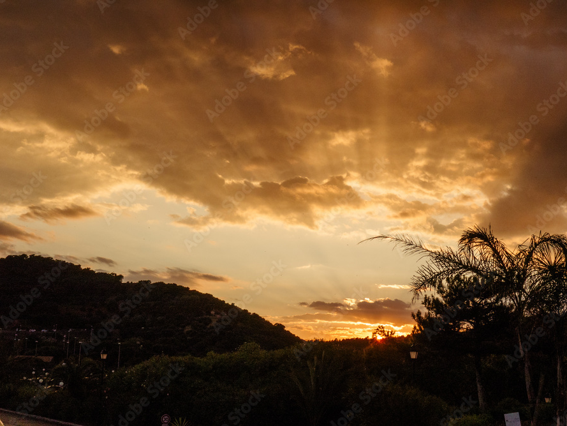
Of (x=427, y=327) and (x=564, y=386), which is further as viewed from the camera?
(x=427, y=327)

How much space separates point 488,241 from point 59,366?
3316 cm

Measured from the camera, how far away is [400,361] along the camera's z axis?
32.5 meters

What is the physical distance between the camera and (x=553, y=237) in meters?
9.44

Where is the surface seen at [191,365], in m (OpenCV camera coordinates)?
(-6.04, 9.95, 29.31)

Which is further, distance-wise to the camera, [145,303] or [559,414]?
[145,303]

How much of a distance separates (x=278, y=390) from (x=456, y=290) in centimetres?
1476

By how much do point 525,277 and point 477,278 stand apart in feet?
3.17

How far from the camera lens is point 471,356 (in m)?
32.8

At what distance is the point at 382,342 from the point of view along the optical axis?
3528cm

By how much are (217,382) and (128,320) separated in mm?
43379

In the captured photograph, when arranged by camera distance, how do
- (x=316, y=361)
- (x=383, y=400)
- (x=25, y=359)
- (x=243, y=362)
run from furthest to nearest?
(x=25, y=359) > (x=243, y=362) > (x=316, y=361) > (x=383, y=400)

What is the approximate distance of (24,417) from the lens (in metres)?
29.3

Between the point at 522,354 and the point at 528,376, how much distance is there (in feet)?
1.56

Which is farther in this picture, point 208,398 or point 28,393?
point 28,393

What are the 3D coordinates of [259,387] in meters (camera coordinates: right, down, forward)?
(-1.36, 10.02, 25.86)

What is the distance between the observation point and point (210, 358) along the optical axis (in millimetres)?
31148

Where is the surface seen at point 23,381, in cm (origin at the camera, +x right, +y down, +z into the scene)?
(-2209, 1432, 3807)

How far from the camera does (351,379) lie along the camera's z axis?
22.4 m

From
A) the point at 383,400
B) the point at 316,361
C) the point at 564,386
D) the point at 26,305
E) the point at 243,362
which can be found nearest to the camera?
the point at 564,386

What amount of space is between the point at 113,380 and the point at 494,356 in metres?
26.8

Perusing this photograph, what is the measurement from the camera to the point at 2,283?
2950 inches

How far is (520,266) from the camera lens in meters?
9.74
